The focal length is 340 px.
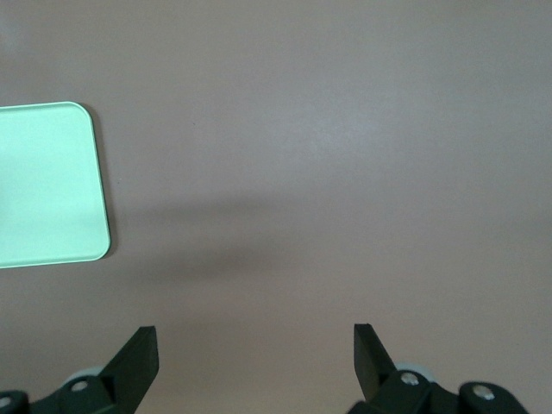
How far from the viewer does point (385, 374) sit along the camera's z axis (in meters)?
0.112

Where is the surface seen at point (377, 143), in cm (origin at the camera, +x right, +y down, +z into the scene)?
(16.4, -10.7, 55.0)

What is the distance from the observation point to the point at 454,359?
1.969 ft

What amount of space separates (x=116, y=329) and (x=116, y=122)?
14.29 inches

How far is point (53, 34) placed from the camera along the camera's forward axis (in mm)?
529

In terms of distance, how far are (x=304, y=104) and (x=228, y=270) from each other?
0.307m

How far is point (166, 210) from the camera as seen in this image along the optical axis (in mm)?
566

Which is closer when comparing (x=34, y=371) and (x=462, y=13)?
(x=462, y=13)

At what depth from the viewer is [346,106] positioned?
542mm

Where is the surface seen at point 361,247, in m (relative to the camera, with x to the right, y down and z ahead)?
(0.144, 0.066, 0.573)

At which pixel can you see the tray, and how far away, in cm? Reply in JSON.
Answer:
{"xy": [43, 181], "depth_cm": 55.7}

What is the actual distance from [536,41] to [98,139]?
0.724 metres

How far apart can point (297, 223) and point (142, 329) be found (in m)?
0.434

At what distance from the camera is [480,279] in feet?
1.903

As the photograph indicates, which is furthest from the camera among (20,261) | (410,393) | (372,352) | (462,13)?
(20,261)

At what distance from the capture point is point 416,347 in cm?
59.7

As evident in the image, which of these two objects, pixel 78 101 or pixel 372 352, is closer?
pixel 372 352

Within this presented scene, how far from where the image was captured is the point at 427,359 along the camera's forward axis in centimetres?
60.0
